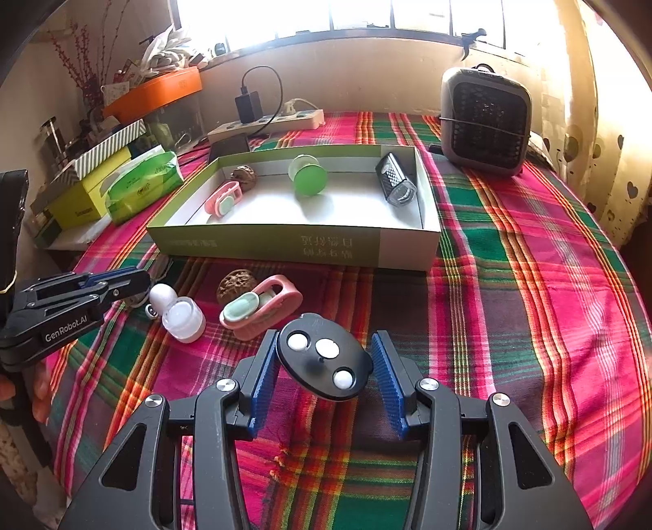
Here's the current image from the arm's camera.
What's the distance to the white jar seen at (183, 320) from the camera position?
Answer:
about 13.9 centimetres
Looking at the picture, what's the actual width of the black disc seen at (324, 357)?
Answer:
about 4.4 centimetres
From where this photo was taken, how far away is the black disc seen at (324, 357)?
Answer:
about 10.3 centimetres
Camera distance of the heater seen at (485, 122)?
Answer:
about 20.8 centimetres
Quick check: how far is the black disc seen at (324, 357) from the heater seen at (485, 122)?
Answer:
about 30.1 centimetres
